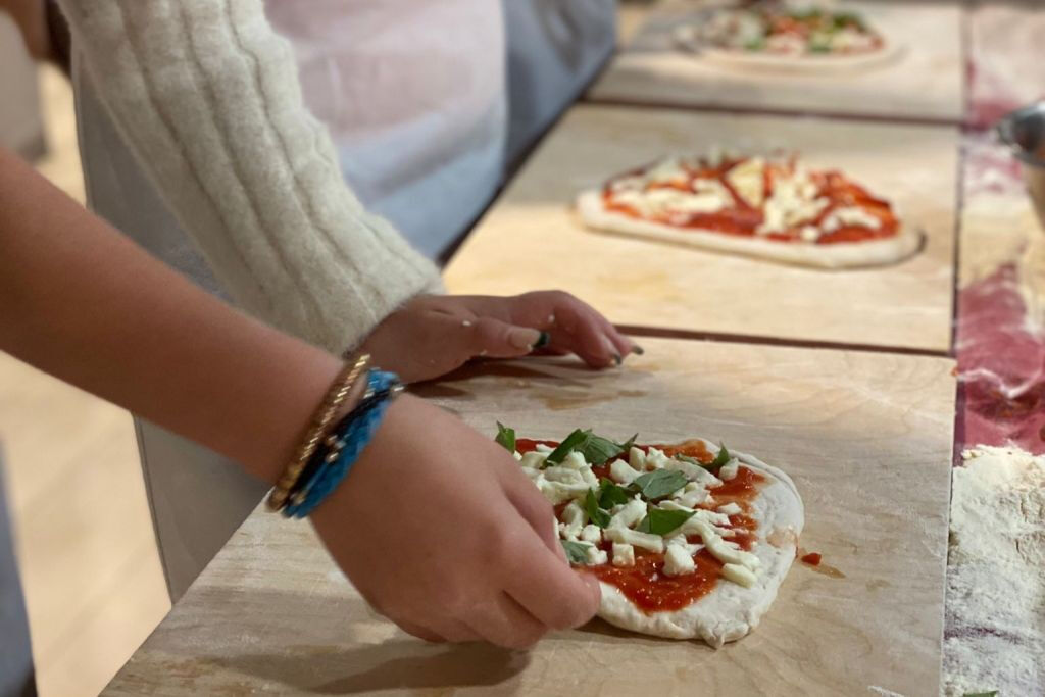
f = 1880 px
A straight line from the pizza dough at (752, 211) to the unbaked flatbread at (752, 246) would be 5.9 cm long.
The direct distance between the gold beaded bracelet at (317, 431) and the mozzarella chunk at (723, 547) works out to 20.3 cm.
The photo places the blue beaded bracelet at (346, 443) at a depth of 67.7 cm.
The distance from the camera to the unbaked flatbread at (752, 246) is 111.2 cm.
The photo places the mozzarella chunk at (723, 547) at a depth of 79.6 cm.
